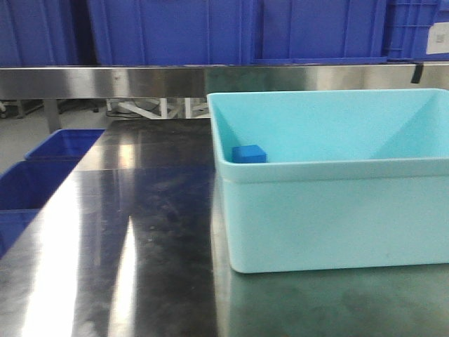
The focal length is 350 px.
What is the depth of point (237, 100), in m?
0.454
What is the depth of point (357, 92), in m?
0.464
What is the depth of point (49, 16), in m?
0.668
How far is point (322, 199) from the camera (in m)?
0.250
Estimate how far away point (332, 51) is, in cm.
85.7
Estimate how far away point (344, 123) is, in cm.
47.2
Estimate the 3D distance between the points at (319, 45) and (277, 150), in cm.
49.5
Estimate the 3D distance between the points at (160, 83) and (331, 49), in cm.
45.1
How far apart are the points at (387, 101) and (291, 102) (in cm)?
13.4
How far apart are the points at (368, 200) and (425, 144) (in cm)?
29.0
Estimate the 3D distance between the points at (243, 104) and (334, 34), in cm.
52.5
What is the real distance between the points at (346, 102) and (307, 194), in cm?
26.4
